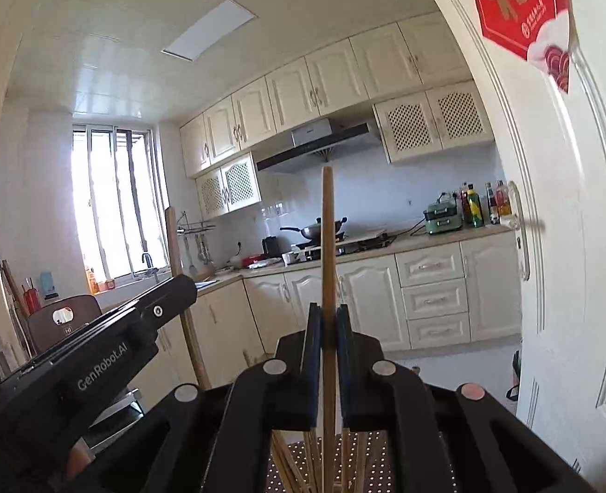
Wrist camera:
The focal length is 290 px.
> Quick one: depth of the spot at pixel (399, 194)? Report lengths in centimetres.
It's 201.4 centimetres away.
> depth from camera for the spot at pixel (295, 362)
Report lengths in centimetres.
The camera is 8.7 centimetres from the spot at pixel (295, 362).
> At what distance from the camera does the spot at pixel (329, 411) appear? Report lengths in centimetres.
Estimated at 10.4 centimetres.
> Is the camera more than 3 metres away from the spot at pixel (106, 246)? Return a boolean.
false
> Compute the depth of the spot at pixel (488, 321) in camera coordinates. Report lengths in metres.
The camera is 1.408 metres from the spot at pixel (488, 321).
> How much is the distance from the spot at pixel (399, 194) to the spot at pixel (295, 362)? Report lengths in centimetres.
Straight line: 209.6 centimetres.
